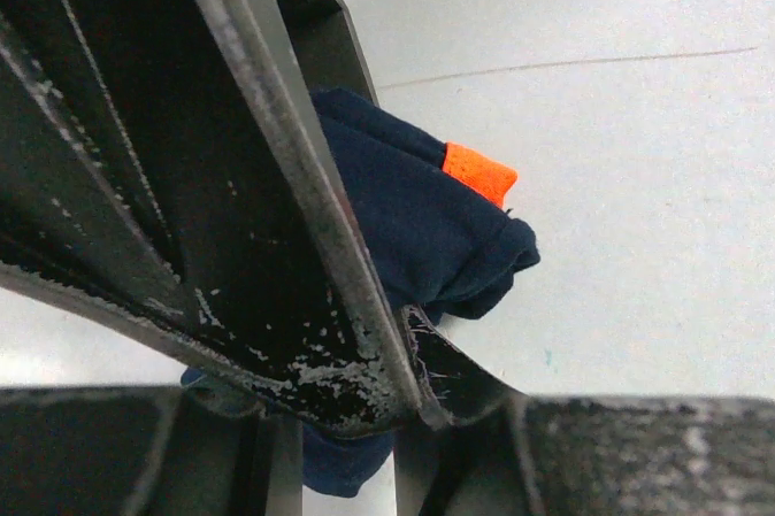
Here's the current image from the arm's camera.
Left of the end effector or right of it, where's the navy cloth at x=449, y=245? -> Right.
